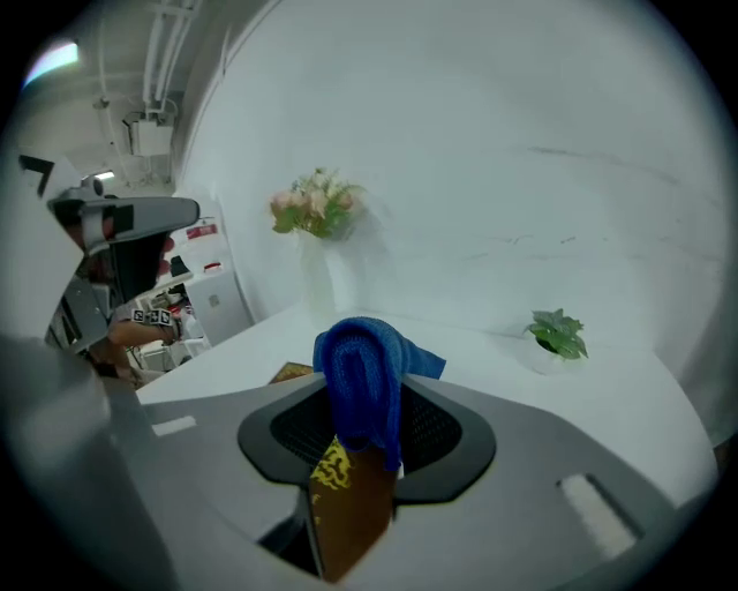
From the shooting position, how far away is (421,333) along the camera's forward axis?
321 mm

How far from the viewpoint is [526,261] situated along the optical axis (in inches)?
8.68

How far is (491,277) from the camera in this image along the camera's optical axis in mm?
259

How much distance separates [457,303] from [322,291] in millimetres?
263

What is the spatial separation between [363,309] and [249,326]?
95.6 centimetres

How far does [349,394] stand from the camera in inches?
3.39

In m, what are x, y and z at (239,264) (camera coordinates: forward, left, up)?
(0.810, 0.722, 0.136)

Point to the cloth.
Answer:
[360,381]

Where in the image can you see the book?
(348,514)

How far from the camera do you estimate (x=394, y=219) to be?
1.026 feet

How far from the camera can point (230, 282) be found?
86.3 cm

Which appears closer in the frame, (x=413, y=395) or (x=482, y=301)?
(x=413, y=395)

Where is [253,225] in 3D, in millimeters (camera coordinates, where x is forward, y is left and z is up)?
(597, 476, 258)

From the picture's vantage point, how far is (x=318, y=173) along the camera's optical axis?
0.966 ft

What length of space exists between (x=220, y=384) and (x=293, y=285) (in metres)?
0.397

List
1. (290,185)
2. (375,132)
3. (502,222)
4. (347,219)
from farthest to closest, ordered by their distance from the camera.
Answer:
(290,185) → (347,219) → (375,132) → (502,222)

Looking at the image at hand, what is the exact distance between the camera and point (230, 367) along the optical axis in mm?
249

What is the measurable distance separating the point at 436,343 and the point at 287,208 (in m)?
0.355
